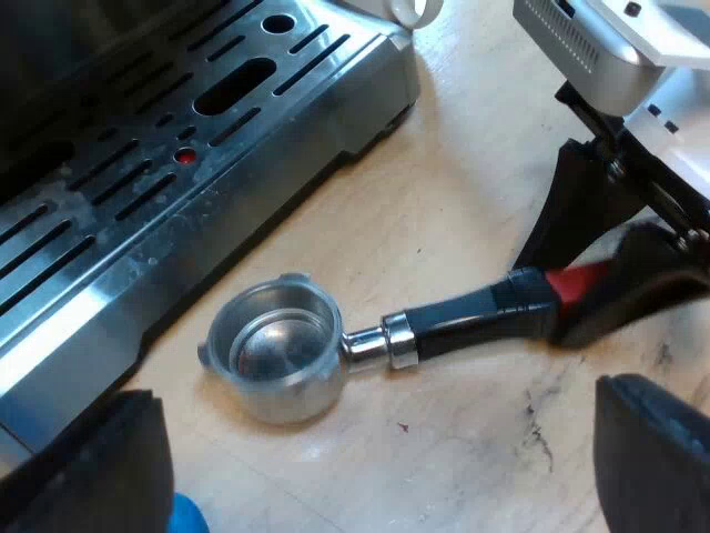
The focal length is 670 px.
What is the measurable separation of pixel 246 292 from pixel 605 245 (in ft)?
0.666

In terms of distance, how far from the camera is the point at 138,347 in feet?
1.004

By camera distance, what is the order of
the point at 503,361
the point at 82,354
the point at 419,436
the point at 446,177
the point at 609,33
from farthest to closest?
the point at 446,177 → the point at 503,361 → the point at 419,436 → the point at 82,354 → the point at 609,33

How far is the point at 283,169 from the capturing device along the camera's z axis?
0.346 m

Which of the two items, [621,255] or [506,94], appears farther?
[506,94]

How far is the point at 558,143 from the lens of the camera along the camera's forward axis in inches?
16.66

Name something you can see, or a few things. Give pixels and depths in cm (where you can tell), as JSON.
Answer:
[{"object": "pale wooden table", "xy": [466, 211], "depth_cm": 38.8}, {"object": "white mug", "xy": [413, 9]}, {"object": "espresso machine", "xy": [166, 167], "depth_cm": 32.5}]

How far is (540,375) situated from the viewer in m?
0.327

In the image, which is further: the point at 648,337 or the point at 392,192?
the point at 392,192

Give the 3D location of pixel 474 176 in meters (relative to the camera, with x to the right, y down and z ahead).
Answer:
(0.066, -0.065, 0.406)

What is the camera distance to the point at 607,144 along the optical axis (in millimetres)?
301

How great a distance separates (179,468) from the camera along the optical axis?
0.296m

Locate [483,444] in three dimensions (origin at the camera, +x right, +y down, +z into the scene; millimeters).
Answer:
(54, 73, 305)

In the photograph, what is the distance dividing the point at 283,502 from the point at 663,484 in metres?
0.218

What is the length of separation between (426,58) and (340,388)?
268 mm

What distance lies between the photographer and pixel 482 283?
1.176ft

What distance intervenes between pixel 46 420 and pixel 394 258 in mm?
185

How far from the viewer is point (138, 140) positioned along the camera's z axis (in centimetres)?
33.6
